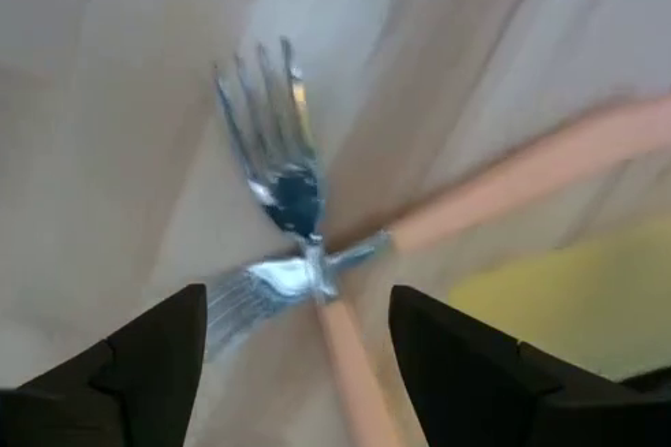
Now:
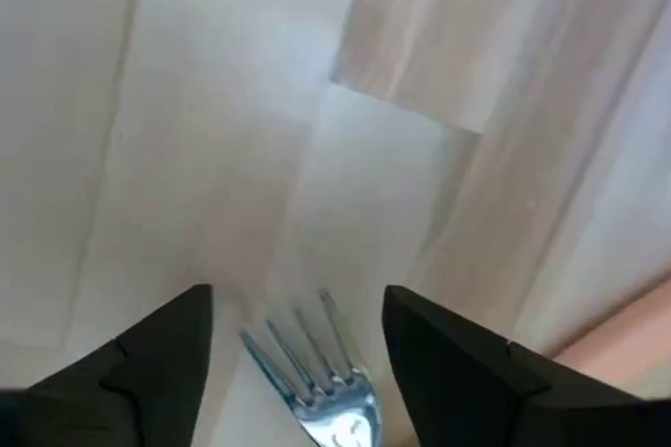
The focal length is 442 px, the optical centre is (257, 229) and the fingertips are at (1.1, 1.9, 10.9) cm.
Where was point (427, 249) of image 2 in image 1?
[384, 38]
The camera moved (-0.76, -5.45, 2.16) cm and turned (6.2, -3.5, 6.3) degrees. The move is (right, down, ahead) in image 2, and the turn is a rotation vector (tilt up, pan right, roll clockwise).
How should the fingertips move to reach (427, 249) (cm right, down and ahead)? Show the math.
Same point in image 1: (384, 38)
Lens distortion: small
Corrected for the turn = (384, 38) rotated by (-6.2, 3.5, -6.3) degrees = (389, 76)
Disparity in y = 76 − 249 = -173 px
Pixels from centre = 76 − 229 = -153 px
Depth = (focal length × move down − pixels from centre × move ahead) ÷ disparity = (442 × (-5.45) − (-153) × 2.16) ÷ (-173) = (-2408.9 − (-330.48)) ÷ (-173) = -2078.42 ÷ (-173) = 12.0 cm
Right of the camera = (x − centre x) × depth ÷ focal length = (427 − 257) × 12.0 ÷ 442 = 4.6 cm
Down from the camera = (y − centre y) × depth ÷ focal length = (249 − 229) × 12.0 ÷ 442 = 0.5 cm
Offset = (right, down, depth) − fingertips = (4.6, 0.5, 12.0) − (1.1, 1.9, 10.9) = (3.5, -1.4, 1.1) cm
Between the fingers? maybe
